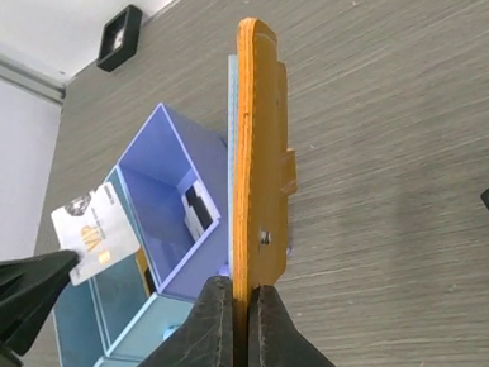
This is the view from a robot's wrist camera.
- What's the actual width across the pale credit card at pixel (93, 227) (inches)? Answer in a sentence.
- A grasp on the pale credit card at pixel (93, 227) requires a jaw opening of about 2.1 in.
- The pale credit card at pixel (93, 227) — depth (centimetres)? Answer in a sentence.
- In camera coordinates, the pale credit card at pixel (93, 227) has a depth of 40.8 cm.
